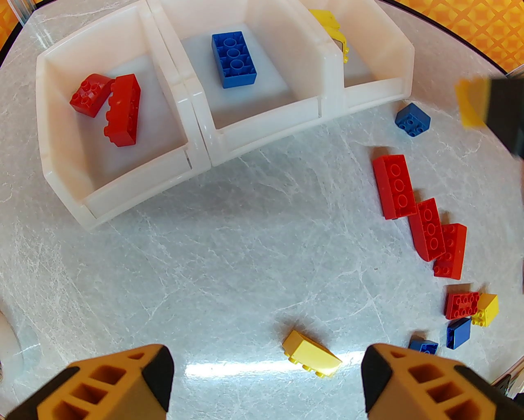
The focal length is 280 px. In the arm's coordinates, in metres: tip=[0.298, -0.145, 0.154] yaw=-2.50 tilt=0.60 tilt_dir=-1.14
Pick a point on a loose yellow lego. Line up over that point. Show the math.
Loose yellow lego: at (311, 358)
Where the gripper would land: (222, 291)
Gap right in the picture ≈ 0.072 m
Gap up in the picture ≈ -0.059 m
Picture right, in the arm's axes = (cos(yaw), sin(yaw)) = (cos(-2.50), sin(-2.50)) = (-0.801, -0.598)
Picture up, in the arm's axes = (-sin(yaw), cos(yaw)) = (0.598, -0.801)
Move = gap right × picture right + gap up × picture up = 0.072 × (-0.801, -0.598) + (-0.059) × (0.598, -0.801) = (-0.093, 0.004) m
Goal = tip + move = (0.298, -0.145) + (-0.093, 0.004) = (0.205, -0.141) m
Distance to move = √((-0.093)² + 0.004²) = 0.093 m
Already lined up (within 0.02 m)? 0.093 ≥ 0.02, so no
